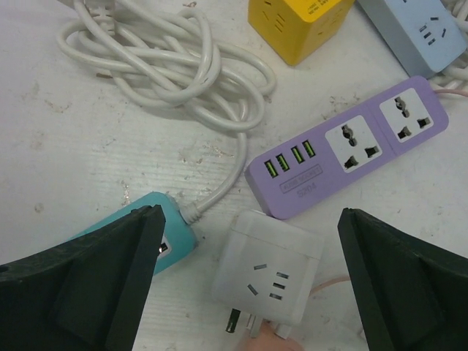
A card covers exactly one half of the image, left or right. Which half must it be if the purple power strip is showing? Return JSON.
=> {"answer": "left"}
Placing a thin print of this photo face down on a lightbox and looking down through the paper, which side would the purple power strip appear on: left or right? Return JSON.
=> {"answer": "left"}
